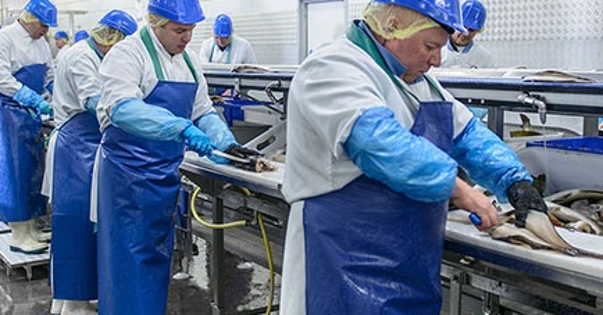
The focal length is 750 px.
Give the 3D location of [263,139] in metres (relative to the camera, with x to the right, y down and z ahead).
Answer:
(-0.19, -0.09, 3.67)

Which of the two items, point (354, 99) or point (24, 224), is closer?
point (354, 99)

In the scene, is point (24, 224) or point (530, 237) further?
point (24, 224)

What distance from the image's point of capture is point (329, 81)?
69.9 inches

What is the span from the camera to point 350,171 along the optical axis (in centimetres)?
181

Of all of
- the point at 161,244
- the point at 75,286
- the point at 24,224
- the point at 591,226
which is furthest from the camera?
the point at 24,224

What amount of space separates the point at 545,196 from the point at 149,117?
1.41 meters

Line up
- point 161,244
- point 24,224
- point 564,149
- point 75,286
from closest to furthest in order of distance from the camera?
1. point 564,149
2. point 161,244
3. point 75,286
4. point 24,224

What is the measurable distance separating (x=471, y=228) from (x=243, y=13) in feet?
24.3

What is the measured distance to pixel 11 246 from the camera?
16.7 ft

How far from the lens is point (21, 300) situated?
445cm

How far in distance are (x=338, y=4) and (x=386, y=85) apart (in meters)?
5.86

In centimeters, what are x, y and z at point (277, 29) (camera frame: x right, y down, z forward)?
(-27, -145, 842)

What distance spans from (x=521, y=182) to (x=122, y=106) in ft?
4.83

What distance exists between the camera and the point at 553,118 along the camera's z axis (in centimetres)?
549

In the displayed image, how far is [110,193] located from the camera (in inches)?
116

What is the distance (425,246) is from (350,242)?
0.62 feet

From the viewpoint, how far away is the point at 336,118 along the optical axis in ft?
5.67

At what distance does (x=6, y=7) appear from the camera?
17957mm

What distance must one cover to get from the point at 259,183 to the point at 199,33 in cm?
804

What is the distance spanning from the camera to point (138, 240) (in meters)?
2.92

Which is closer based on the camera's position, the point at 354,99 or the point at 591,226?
the point at 354,99

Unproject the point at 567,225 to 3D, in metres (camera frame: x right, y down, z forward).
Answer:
(0.75, 0.19, 2.12)
